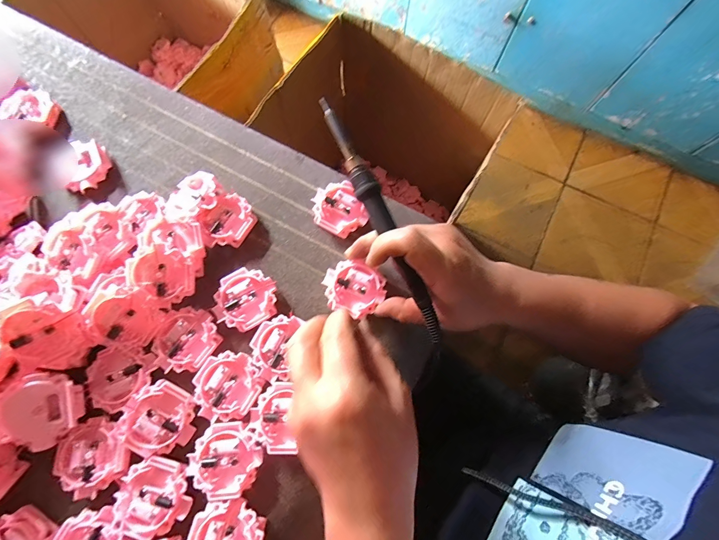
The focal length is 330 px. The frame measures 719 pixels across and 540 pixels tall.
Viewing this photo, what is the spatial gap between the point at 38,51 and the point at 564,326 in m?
0.654

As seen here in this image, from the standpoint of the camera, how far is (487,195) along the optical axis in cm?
107.1

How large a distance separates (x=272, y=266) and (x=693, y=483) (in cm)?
32.6

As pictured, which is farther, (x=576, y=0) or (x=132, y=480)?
(x=576, y=0)

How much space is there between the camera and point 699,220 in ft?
3.699

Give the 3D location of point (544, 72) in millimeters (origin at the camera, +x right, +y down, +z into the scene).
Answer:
(578, -617, 1033)

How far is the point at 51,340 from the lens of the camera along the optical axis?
25.5cm

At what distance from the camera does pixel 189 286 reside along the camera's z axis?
0.285 m

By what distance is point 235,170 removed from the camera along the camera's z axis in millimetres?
344

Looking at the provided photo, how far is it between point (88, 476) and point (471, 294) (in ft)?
1.069

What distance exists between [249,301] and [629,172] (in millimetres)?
1328

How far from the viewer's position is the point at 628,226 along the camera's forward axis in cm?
105.6

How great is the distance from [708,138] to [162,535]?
59.43 inches

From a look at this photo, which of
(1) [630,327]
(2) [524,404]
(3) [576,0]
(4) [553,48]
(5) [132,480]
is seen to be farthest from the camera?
(4) [553,48]

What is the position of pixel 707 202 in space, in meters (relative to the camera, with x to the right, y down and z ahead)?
(1.192, -0.231, 1.131)

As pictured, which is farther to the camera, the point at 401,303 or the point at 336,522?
the point at 401,303

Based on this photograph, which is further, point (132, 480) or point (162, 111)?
point (162, 111)

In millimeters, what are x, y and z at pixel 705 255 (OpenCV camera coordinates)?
(1082, -44, 1033)

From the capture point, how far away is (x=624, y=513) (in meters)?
0.203

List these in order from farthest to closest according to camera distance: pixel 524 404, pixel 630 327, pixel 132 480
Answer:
pixel 524 404
pixel 630 327
pixel 132 480

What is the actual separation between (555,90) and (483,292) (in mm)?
1138

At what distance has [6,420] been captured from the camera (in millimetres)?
240

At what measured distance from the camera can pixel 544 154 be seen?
3.660ft
